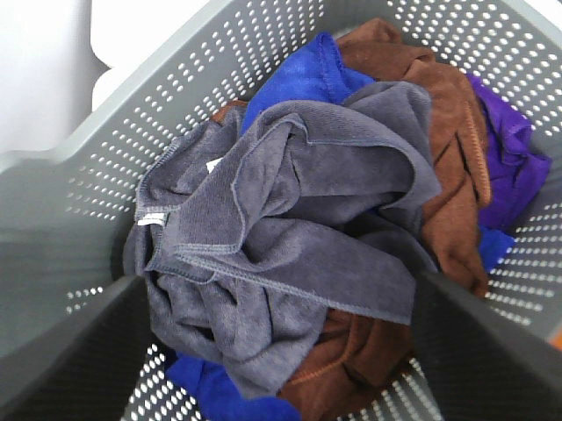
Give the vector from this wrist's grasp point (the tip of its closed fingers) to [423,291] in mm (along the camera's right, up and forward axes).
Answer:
(37, 6, -8)

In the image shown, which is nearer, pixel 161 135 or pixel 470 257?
pixel 470 257

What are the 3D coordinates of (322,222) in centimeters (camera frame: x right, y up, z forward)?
(3.2, -2.3, 32.2)

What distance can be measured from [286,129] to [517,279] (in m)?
0.185

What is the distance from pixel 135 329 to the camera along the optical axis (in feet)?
0.360

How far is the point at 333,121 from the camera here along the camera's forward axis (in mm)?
304

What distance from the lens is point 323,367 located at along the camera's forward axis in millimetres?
300

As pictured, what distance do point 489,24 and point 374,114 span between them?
0.339 feet

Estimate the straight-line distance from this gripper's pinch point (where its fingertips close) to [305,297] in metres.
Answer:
0.200

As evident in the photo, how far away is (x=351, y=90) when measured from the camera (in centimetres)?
34.3

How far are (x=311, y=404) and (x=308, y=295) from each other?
0.075 metres

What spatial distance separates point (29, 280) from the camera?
277 mm

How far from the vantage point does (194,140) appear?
1.178ft

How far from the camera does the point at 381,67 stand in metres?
0.342

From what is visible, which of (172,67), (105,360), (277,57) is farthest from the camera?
(277,57)

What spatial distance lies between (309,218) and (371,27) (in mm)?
177

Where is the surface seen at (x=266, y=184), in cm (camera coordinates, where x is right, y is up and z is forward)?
(-0.9, 0.5, 30.7)

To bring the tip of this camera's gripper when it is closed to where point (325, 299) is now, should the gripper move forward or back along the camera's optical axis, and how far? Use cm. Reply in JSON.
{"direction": "forward", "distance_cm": 18.3}

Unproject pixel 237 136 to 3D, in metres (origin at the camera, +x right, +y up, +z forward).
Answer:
(-0.035, 0.046, 0.364)

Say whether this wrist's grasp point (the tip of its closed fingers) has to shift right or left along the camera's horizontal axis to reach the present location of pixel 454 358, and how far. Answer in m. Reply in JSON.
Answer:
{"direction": "right", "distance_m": 0.039}

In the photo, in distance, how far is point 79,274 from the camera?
329 millimetres

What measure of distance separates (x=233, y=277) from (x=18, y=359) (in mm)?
256

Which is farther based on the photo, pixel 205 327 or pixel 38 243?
pixel 205 327

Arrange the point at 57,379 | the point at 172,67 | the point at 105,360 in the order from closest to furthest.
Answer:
the point at 57,379 < the point at 105,360 < the point at 172,67

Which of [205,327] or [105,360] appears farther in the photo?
[205,327]

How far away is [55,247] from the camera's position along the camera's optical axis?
304 millimetres

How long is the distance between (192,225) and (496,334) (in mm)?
252
